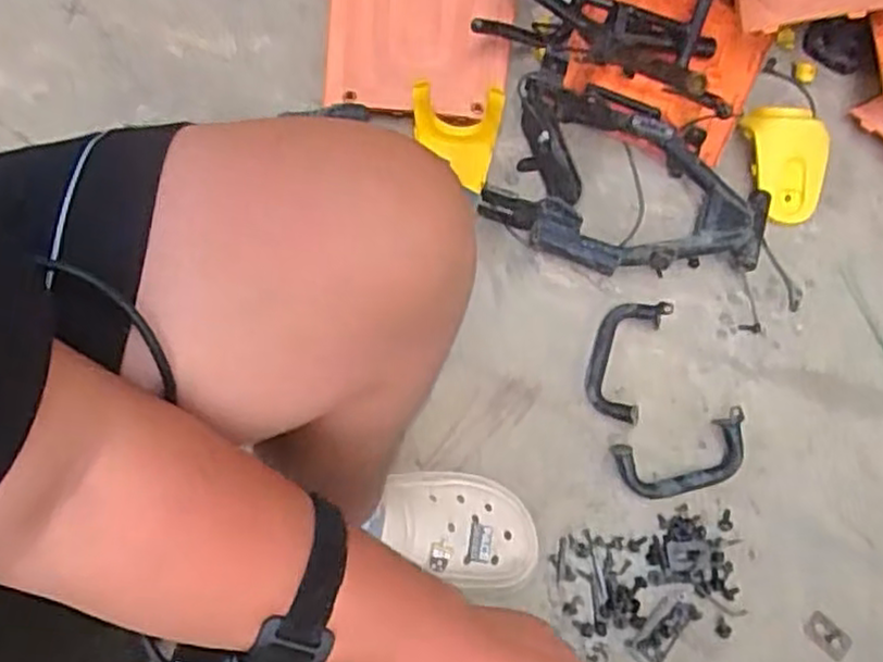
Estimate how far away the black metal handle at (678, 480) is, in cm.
82.5
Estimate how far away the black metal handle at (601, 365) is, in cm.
87.2
